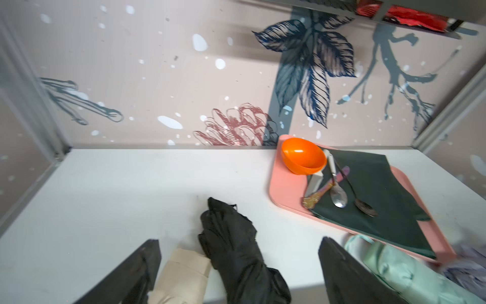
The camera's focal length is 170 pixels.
The gripper needs to line up with the black fabric umbrella; what side-to-side move does that take in inches? Answer: 0.8 in to the right.
how far forward along the approach axis is the black fabric umbrella relative to the finger tips
[inches] Answer: Still 2.2 in.
